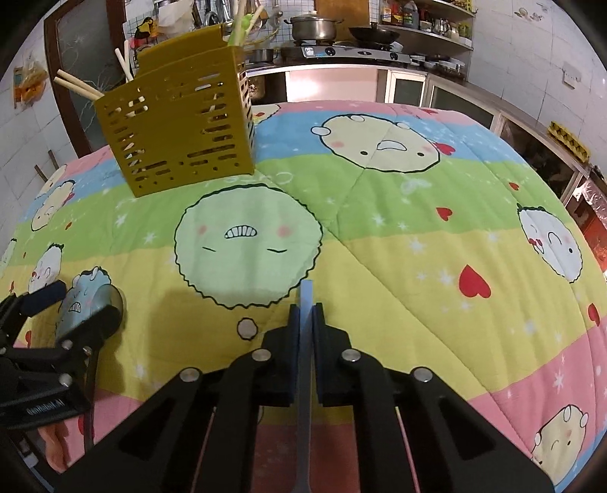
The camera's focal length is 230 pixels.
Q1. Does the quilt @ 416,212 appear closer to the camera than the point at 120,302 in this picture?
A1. no

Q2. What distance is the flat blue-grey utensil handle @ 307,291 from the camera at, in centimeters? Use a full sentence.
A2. In this image, the depth of the flat blue-grey utensil handle @ 307,291 is roughly 13.1 cm.

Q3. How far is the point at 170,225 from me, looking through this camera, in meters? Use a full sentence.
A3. Along the camera's viewing axis, the point at 170,225 is 0.175 m out.

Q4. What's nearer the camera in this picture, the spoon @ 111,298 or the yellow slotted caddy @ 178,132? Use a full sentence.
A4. Between the spoon @ 111,298 and the yellow slotted caddy @ 178,132, the one closer to the camera is the spoon.

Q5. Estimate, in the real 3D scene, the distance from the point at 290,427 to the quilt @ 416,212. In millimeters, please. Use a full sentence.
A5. The quilt @ 416,212 lies at a distance from the point at 290,427 of about 168 mm.

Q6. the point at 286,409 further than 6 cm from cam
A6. yes

